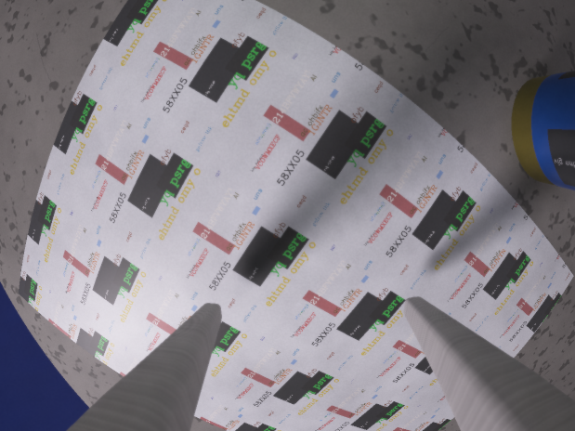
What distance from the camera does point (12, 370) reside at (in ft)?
0.99

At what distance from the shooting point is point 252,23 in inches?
4.18

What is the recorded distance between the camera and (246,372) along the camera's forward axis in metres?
0.14

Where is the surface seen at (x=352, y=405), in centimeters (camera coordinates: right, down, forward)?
(3.9, 11.2, 15.2)

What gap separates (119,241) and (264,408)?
0.12 metres

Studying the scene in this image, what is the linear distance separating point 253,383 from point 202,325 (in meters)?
0.07

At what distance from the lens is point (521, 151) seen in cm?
11.3

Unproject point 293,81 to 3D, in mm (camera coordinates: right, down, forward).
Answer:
(2, -53, 112)

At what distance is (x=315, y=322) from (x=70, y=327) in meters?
0.14

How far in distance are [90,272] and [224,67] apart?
12.0 centimetres

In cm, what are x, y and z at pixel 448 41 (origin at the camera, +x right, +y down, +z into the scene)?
(7.2, -7.7, 10.6)

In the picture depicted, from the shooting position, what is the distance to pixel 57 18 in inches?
3.97

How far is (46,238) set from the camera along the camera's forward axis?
129 mm

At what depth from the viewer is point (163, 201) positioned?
12.4cm

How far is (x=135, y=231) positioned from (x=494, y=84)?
7.14 inches

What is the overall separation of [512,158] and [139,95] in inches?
6.88

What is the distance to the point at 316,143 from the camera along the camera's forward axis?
118 mm

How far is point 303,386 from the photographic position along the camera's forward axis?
148 millimetres
